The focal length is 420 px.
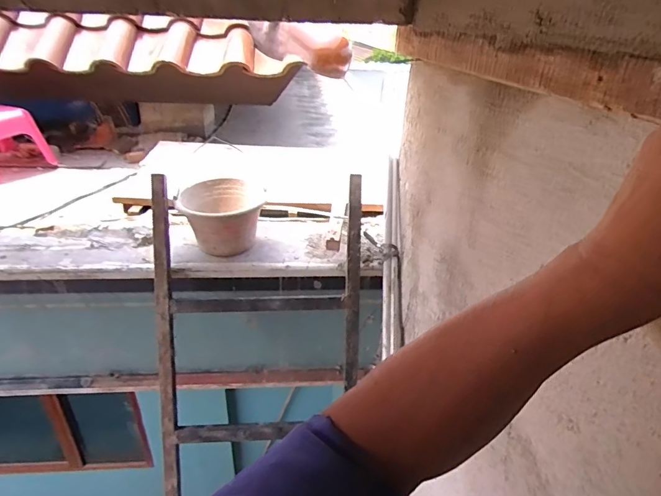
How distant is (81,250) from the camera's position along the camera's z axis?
122.7 centimetres

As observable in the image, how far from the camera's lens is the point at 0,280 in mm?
1086

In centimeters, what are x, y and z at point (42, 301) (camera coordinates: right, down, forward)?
(-83.6, 15.4, 122.4)

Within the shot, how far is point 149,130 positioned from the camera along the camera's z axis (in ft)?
7.553

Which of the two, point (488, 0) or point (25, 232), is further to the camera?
point (25, 232)

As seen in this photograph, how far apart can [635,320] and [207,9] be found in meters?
1.022

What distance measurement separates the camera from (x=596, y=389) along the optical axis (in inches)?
17.34

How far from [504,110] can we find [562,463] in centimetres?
47.5

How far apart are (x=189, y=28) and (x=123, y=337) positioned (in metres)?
1.303

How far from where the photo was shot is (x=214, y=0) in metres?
0.916

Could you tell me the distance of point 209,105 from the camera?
8.451 feet

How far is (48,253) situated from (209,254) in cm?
44.2

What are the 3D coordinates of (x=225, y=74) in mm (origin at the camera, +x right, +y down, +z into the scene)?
(-444, -735, 1790)

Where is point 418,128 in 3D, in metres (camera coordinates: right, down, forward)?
(0.214, -0.291, 1.026)

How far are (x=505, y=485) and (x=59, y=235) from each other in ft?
4.069

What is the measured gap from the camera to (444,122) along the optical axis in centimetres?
84.4

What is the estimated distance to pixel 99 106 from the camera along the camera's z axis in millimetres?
2059

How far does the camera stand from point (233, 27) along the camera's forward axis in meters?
1.775

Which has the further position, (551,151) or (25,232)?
(25,232)

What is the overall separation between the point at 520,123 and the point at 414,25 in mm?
438

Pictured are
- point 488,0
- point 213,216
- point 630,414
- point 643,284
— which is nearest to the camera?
point 643,284

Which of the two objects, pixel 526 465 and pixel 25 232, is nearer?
pixel 526 465

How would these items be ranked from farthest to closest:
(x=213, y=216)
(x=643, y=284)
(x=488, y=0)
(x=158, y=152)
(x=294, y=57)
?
(x=158, y=152), (x=294, y=57), (x=213, y=216), (x=488, y=0), (x=643, y=284)
